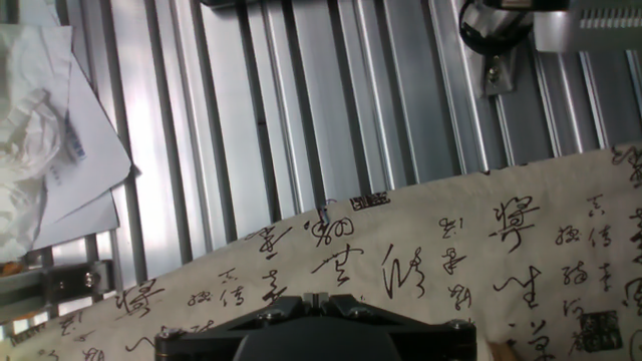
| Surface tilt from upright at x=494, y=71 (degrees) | 73° |
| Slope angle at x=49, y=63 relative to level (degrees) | 4° |
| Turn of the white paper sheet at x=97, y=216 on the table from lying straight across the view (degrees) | 27° |
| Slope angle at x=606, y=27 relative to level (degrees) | 25° |
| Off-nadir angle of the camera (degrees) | 5° |
